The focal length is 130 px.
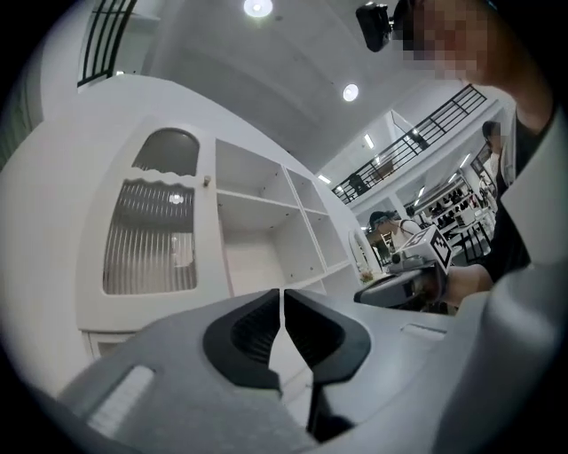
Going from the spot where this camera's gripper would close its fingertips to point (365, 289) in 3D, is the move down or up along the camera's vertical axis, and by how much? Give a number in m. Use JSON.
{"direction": "down", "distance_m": 0.039}

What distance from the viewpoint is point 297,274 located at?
2.022ft

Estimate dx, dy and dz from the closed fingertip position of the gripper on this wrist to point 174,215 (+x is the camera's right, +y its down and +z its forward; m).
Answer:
(-0.252, -0.074, 0.141)

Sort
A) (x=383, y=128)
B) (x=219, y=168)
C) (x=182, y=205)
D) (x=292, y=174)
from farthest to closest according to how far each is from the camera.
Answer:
(x=383, y=128) > (x=292, y=174) > (x=219, y=168) > (x=182, y=205)

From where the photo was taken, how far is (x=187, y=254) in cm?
23.5

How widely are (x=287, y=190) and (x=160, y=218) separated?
22.81 inches

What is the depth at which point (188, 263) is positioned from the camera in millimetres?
228

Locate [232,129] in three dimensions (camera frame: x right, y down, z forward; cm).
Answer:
(-51.5, -96.9, 112.7)

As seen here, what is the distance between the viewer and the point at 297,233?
630mm

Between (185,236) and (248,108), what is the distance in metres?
4.94

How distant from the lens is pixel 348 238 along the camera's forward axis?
165.3cm

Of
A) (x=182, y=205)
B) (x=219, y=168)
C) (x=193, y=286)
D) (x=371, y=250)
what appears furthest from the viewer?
(x=371, y=250)

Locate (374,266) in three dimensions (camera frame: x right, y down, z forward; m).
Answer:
(1.417, 0.647, 1.816)

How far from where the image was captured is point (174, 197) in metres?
0.27

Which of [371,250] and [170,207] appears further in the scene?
[371,250]

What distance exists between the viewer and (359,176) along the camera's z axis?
4.49m

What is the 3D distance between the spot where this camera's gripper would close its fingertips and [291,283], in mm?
583

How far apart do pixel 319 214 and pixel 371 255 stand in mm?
1830

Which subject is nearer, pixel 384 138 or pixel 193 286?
pixel 193 286

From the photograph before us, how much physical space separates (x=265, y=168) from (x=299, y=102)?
15.567ft

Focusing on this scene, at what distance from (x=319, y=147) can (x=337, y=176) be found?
5.301 feet

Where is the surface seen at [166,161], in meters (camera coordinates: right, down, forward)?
(-0.331, -0.180, 0.286)

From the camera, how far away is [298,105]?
11.862ft

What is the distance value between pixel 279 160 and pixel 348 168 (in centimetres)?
531.8

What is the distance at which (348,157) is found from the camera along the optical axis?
5229 mm

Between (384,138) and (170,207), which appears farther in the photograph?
(384,138)

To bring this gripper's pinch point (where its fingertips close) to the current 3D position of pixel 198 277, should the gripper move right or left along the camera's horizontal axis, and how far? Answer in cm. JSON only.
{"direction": "left", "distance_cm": 17.3}
